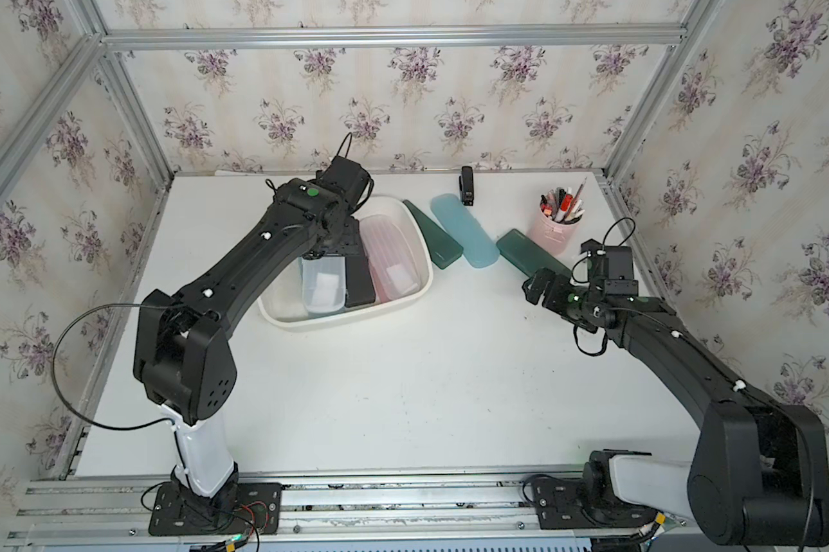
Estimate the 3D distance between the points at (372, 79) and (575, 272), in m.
0.603
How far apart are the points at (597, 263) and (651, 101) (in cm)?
58.3
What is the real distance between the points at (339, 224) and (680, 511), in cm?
50.7
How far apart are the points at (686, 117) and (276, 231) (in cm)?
93.9
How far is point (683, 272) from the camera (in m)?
1.030
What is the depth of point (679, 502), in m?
0.514
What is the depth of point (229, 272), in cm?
50.7
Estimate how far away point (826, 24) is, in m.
0.711
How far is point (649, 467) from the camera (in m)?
0.575
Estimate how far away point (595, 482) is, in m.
0.672
